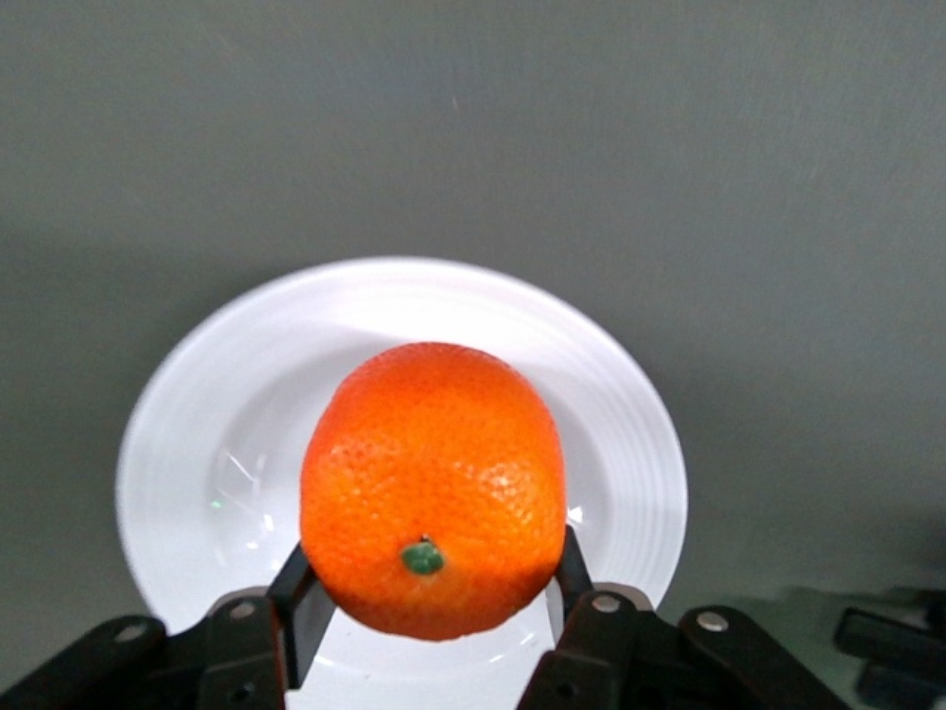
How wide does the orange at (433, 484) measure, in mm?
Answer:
~60 mm
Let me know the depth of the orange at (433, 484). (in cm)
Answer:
~11.8 cm
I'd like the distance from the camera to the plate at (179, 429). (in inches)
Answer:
~8.3 in
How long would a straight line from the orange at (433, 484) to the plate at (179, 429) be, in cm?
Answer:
~13.7 cm
